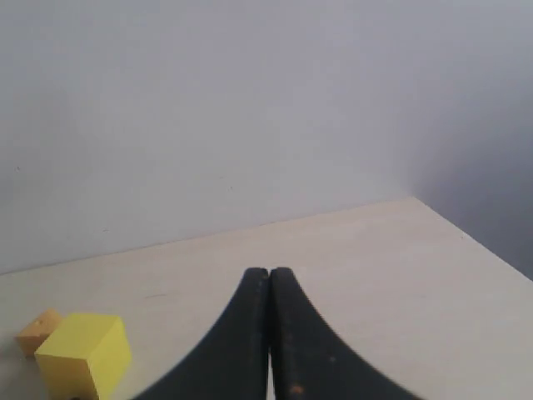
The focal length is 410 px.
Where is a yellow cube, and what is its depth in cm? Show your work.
Pixel: (84, 354)
Edges: (35, 356), (130, 356)
Size in the image = 130 - 35 = 95 px
Actual size ≈ 9.4 cm
Distance = focal length × actual size / size in the image = 410 × 9.4 / 95 = 40.6 cm
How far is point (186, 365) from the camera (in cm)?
7.1
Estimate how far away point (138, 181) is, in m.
0.640
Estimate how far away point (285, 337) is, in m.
0.080
